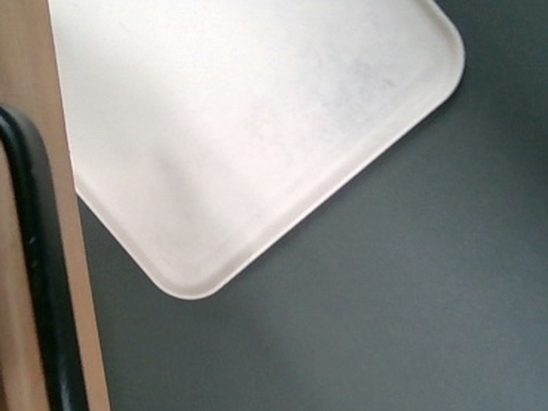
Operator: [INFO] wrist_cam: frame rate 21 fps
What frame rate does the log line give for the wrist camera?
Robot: 21 fps
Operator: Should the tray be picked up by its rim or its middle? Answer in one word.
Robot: Rim
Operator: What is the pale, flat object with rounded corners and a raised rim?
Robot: A white tray
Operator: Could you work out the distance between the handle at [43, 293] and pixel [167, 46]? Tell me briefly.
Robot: The straight-line distance between the handle at [43, 293] and pixel [167, 46] is 30 centimetres.
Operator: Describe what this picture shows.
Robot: A white tray with rounded corners lies on a dark grey surface, beside a wooden-looking panel with a curved black bar on the left.
